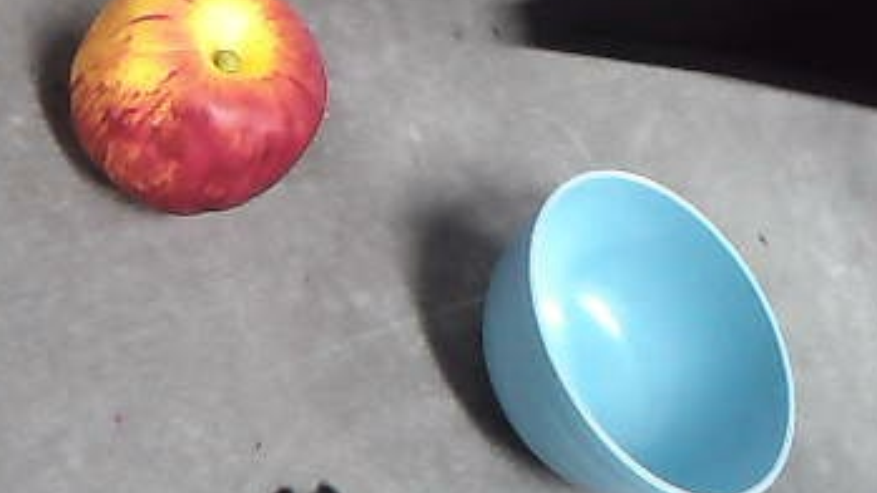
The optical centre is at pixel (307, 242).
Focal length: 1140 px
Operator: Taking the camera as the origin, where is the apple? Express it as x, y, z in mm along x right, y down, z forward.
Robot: (-31, -48, 322)
